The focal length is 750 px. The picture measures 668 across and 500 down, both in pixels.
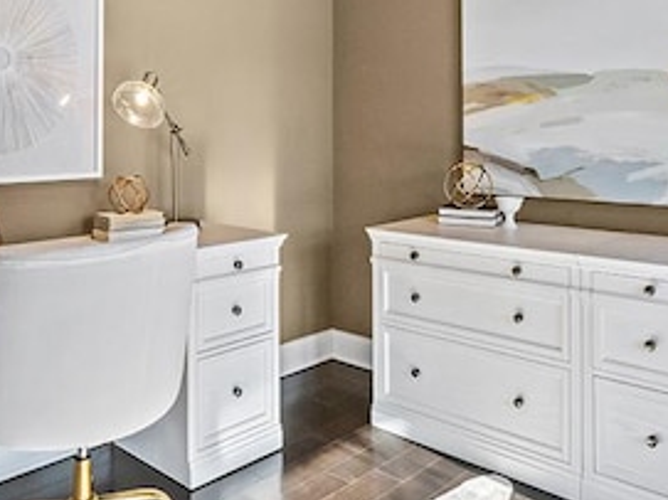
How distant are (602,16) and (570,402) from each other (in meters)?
1.55

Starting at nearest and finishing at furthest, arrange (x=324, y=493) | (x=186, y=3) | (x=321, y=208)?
(x=324, y=493) < (x=186, y=3) < (x=321, y=208)

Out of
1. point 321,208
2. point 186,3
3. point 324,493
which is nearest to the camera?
point 324,493

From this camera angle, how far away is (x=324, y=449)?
302 cm

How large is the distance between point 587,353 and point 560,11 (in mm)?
1481

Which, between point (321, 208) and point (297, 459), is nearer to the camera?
point (297, 459)

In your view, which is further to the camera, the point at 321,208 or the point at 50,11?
the point at 321,208

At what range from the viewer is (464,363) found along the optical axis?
2.94m

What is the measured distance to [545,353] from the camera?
270 cm

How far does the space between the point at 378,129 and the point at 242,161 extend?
0.76 metres

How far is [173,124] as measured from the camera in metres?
3.27

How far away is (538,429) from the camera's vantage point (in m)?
2.74

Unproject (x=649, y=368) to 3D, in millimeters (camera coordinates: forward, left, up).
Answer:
(2454, -1004, -376)

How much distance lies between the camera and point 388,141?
12.8ft

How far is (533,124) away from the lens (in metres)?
3.29

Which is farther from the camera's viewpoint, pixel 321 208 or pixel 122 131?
pixel 321 208

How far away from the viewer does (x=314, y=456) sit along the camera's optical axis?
2.95 meters

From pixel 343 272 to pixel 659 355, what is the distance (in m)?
1.97

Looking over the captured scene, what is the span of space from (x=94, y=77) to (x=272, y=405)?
1487mm

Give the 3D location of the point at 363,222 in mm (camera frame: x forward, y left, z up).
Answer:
(4039, -150, 150)

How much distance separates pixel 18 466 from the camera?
9.14ft

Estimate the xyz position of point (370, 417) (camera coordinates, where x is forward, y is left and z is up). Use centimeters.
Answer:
(331, -15, -73)

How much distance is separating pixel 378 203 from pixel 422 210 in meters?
0.28
